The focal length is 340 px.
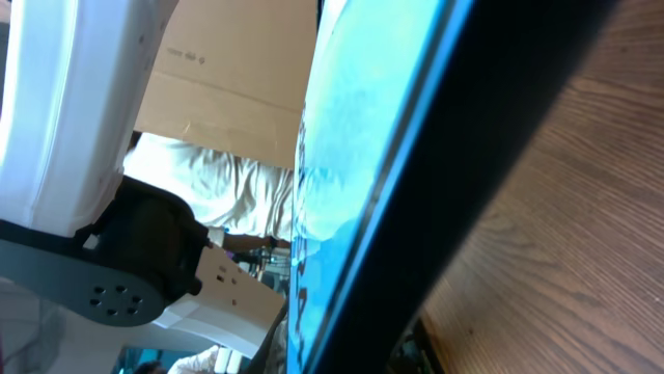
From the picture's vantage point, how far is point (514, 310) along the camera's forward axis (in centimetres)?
34.6

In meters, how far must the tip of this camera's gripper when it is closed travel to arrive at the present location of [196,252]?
0.24

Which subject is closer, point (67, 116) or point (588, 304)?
point (67, 116)

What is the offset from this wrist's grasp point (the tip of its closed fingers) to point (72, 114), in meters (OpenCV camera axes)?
(-0.138, -0.073, 0.084)

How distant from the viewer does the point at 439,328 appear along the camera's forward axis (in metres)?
0.45

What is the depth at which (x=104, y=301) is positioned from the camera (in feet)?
0.80

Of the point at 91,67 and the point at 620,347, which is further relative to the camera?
the point at 620,347

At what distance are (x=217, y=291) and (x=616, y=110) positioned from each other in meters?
0.38

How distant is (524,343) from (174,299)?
1.072ft

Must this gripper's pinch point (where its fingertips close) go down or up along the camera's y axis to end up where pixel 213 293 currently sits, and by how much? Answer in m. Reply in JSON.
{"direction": "down", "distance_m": 0.060}

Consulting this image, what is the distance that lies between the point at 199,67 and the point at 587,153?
102.3cm

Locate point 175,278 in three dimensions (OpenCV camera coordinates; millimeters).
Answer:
(-121, 73, 263)

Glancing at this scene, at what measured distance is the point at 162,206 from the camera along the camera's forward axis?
0.29 metres

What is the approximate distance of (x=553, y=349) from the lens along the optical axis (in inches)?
11.70

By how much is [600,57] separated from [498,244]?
211 mm

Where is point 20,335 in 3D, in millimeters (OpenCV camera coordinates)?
(-3922, 1894, 4245)

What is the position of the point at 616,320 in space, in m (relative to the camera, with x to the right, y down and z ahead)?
(0.220, 0.103, 0.256)

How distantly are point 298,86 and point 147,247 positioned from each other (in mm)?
844

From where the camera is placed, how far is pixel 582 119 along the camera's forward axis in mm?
318

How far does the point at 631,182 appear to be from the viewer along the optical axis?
0.27 meters

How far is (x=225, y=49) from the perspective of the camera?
99.8 centimetres

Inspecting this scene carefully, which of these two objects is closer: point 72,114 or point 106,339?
point 72,114

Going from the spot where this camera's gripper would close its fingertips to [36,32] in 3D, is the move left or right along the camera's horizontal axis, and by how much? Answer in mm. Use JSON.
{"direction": "left", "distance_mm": 133}

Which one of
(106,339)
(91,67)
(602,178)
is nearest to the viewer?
(91,67)

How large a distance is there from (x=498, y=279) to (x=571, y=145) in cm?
15.9

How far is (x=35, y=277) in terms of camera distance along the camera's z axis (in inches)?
8.79

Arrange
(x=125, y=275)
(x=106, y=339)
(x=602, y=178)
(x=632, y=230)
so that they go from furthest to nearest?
(x=106, y=339) > (x=602, y=178) > (x=632, y=230) > (x=125, y=275)
